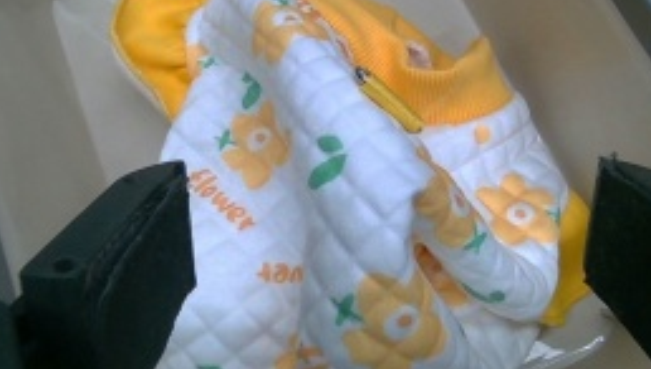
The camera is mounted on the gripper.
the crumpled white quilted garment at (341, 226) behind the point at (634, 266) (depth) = 0.044 metres
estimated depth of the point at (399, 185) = 0.125 metres
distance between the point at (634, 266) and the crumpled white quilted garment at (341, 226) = 0.062 metres
